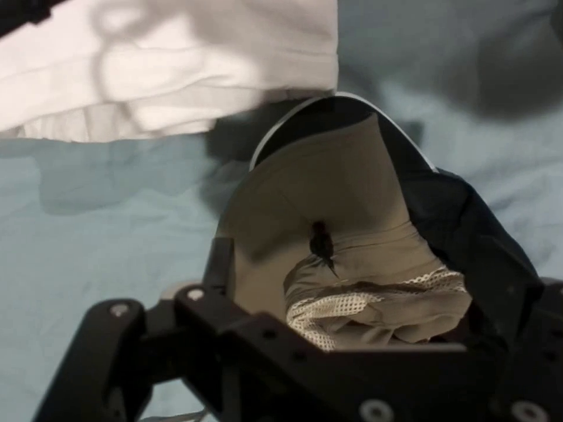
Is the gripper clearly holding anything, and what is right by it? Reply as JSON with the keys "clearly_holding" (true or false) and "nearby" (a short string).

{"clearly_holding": false, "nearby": "a bundle of fabric items"}

Please verify whether the lens is less than 0.21 m from the surface at (263,358). (Y/N)

Y

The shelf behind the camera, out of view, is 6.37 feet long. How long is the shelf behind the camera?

6.37 feet

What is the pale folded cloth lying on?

A light blue sheet-like surface.

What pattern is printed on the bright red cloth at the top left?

That cloth is plain white, not red.

